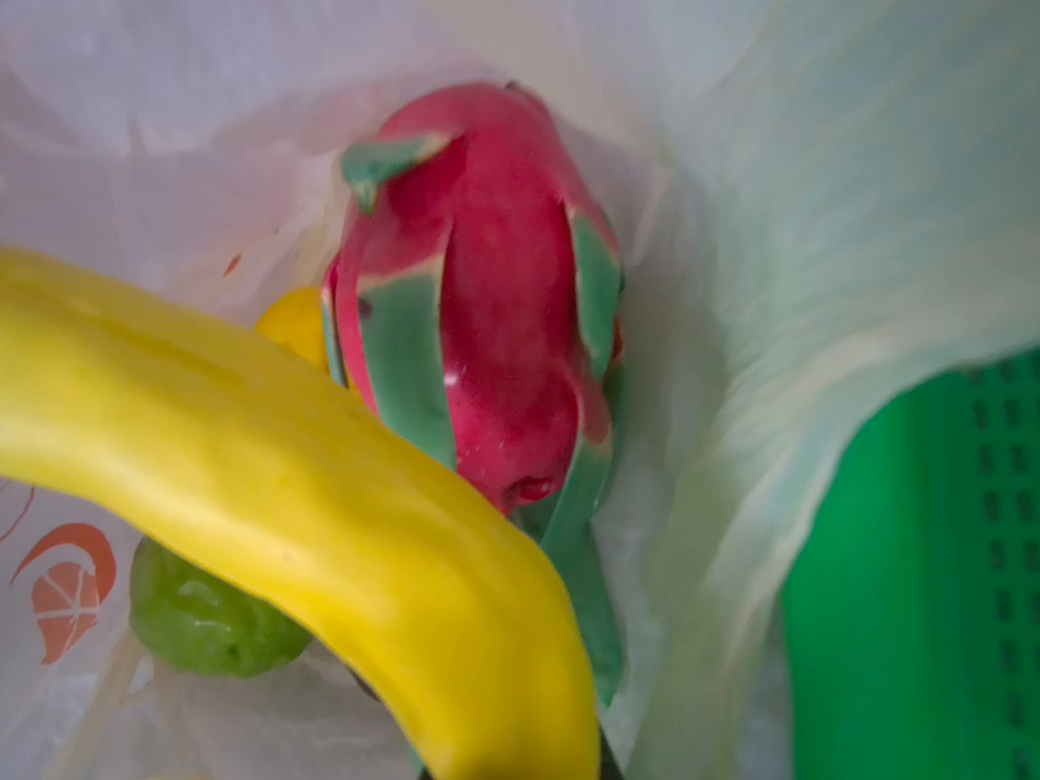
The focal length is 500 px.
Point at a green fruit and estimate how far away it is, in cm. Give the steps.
Location: (203, 620)
Edges: (130, 585), (279, 667)
Apparent size = √((279 - 130)² + (667 - 585)²) = 170 px
Real size ≈ 6.1 cm
Depth = focal length · real size / apparent size = 500 · 6.1 / 170 = 17.9 cm
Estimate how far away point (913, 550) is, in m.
0.137
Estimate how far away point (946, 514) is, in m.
0.136
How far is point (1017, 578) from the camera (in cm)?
12.8
